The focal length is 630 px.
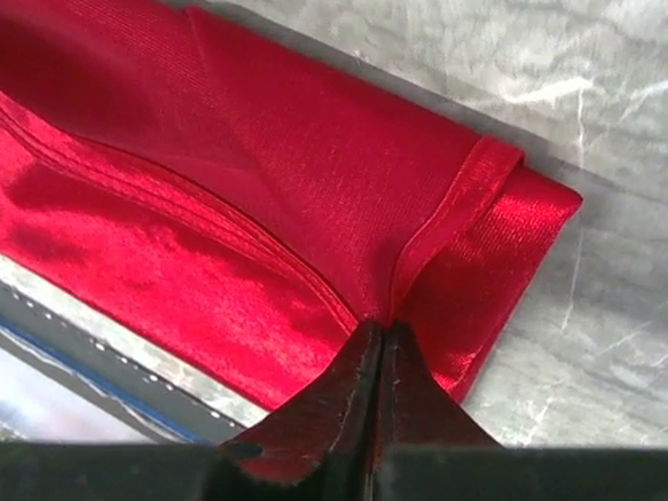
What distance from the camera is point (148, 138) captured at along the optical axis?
0.180 metres

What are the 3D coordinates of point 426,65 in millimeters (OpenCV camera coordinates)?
(18, -36, 122)

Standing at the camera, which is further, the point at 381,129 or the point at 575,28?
the point at 381,129

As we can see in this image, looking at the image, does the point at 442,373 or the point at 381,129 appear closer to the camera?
the point at 381,129

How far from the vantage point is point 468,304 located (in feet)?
0.494

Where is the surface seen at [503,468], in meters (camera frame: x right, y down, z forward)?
(0.009, 0.011, 0.032)

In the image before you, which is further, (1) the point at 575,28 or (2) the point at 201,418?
(2) the point at 201,418

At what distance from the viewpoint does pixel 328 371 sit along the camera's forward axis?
0.110m

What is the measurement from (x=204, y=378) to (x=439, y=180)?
0.725 ft

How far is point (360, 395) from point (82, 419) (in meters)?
0.505

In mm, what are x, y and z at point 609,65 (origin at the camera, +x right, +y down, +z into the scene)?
(46, -31, 101)

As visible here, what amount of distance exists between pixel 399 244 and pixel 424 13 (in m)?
0.053

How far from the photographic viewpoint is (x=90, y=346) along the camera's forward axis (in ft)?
1.273

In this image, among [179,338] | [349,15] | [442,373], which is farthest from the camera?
[179,338]

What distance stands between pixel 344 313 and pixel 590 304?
71 millimetres

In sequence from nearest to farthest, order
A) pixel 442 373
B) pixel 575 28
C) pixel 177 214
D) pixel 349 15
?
pixel 575 28 → pixel 349 15 → pixel 442 373 → pixel 177 214

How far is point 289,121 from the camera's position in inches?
5.64

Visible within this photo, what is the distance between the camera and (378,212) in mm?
145

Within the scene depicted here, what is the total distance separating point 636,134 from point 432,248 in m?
0.051

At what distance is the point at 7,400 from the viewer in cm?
68.8

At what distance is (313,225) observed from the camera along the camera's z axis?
0.517 feet

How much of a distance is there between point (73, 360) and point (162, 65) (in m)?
0.326

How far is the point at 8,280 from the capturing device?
0.381 meters
